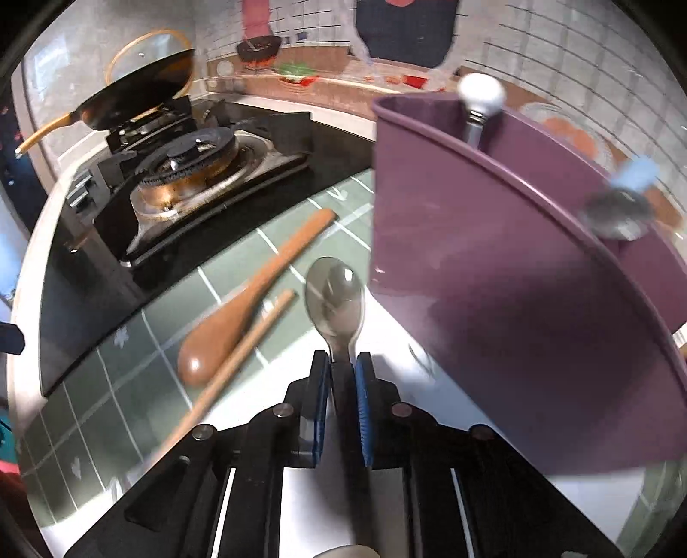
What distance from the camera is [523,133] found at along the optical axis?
89mm

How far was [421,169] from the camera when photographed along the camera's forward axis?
73mm

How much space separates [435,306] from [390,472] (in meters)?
0.079

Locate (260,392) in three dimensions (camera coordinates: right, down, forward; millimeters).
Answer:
(-41, 50, 121)

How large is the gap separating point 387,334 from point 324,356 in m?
0.044

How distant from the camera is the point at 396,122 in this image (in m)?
0.069

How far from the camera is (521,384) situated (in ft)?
0.267

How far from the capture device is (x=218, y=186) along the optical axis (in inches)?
8.27

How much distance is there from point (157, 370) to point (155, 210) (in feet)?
0.533

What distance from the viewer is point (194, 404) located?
0.113 metres

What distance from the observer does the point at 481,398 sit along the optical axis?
111 millimetres

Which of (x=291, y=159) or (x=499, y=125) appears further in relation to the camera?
(x=291, y=159)

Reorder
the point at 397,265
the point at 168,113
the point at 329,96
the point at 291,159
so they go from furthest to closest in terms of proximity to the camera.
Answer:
1. the point at 168,113
2. the point at 329,96
3. the point at 291,159
4. the point at 397,265

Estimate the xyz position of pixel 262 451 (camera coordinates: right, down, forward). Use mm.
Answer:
(-21, 42, 59)

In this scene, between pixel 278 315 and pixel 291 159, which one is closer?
pixel 278 315

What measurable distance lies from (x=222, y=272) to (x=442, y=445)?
151mm

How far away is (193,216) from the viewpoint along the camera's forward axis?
183mm

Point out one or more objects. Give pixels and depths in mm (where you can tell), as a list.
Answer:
- white-knobbed utensil (481, 99): 83 mm
- wok (142, 95)
- wooden spoon (232, 326): 135 mm
- green checked cloth (129, 378): 114 mm
- purple utensil holder (494, 301): 77 mm
- wooden chopstick (241, 356): 129 mm
